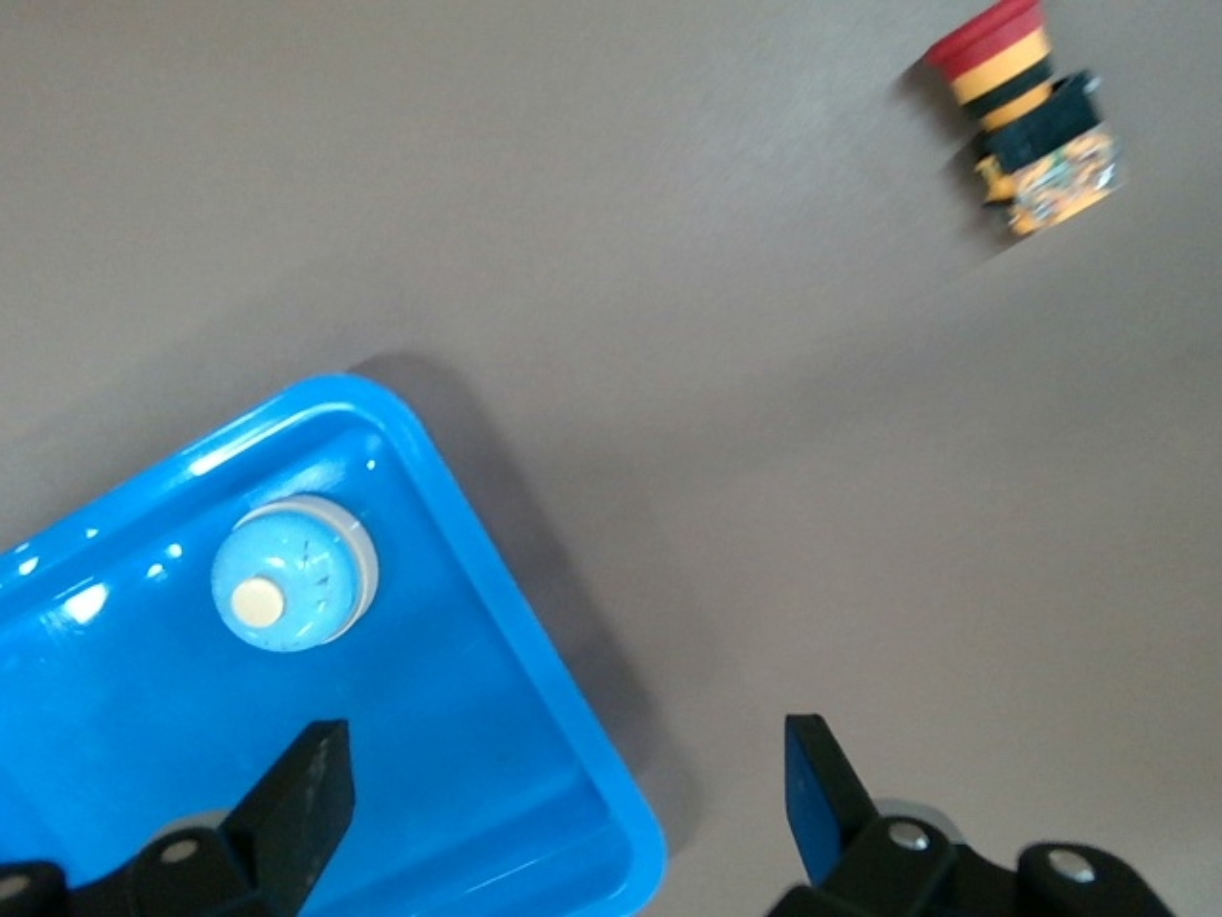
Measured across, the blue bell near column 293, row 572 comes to 6.2 centimeters.
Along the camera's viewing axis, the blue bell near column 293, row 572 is 28.2 centimeters out.
